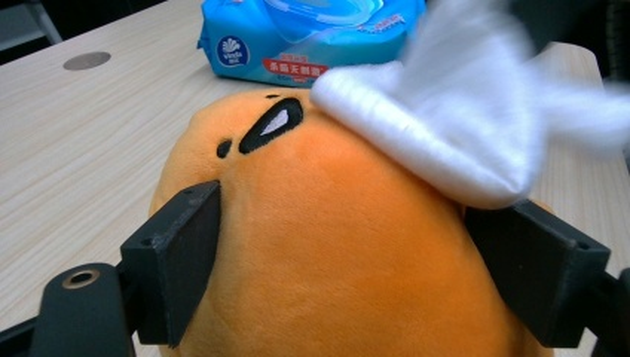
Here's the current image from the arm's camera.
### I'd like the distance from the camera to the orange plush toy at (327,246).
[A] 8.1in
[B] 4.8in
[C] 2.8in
[C] 2.8in

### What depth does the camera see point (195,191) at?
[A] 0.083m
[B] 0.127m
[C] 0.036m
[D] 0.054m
[A] 0.083m

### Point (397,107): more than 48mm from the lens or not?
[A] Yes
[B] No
[A] Yes

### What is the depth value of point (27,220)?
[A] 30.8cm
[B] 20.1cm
[B] 20.1cm

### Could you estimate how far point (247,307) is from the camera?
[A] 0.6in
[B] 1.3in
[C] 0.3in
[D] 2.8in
[D] 2.8in

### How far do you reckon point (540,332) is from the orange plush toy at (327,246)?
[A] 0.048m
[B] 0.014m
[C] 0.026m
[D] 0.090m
[A] 0.048m

